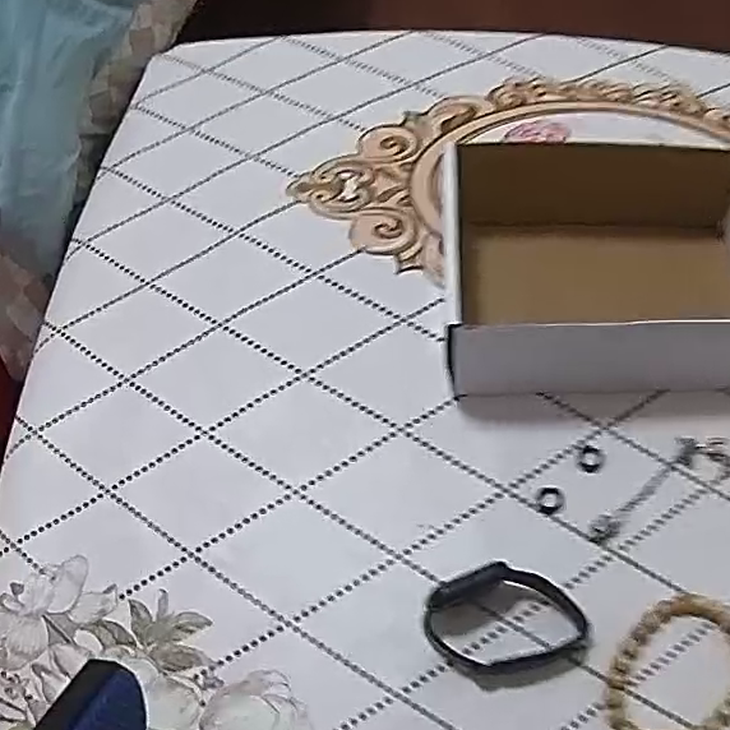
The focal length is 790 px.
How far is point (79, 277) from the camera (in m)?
0.450
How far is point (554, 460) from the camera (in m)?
0.403
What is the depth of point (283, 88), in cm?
52.0
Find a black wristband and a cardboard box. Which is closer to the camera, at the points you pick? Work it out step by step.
Black wristband: at (471, 586), depth ≈ 36.3 cm
Cardboard box: at (599, 263), depth ≈ 45.2 cm
Compare the depths: 36.3 < 45.2
Answer: black wristband
